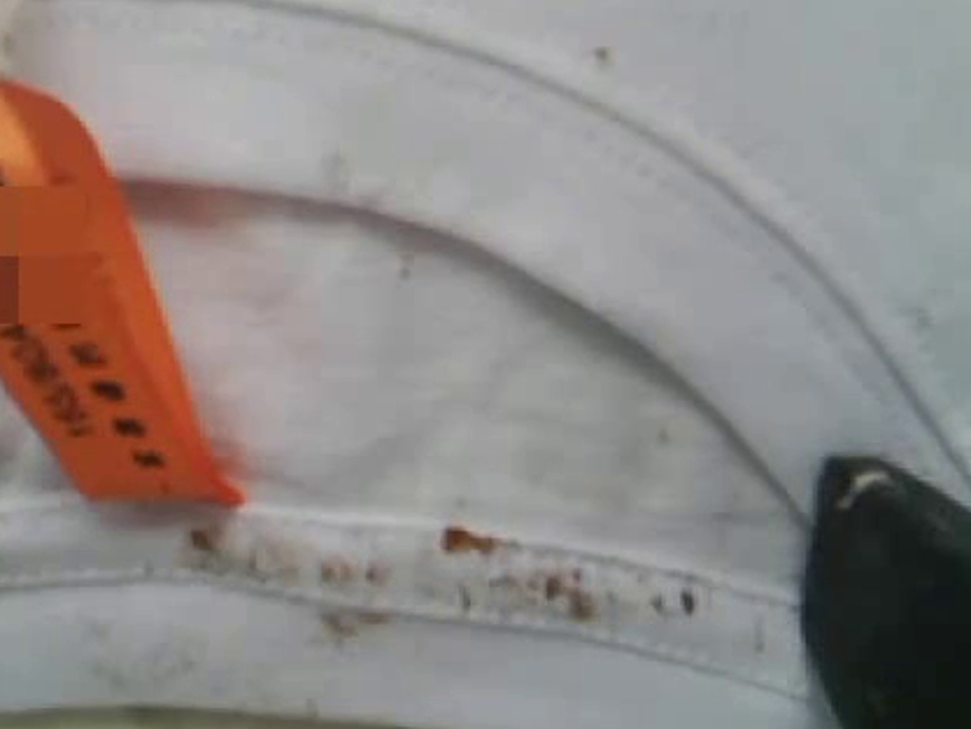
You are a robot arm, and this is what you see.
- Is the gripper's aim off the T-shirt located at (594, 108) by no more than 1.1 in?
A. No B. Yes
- A
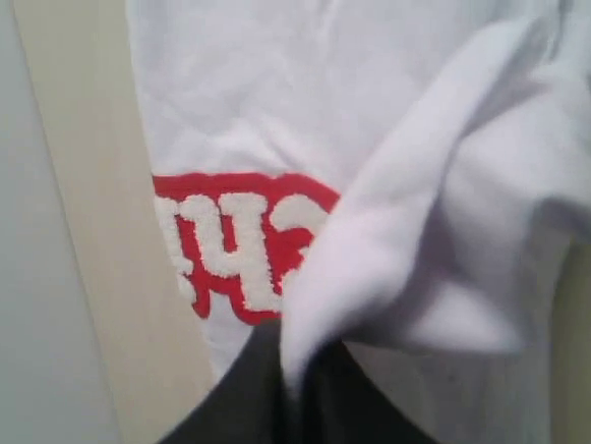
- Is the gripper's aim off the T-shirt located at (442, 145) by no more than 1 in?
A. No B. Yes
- A
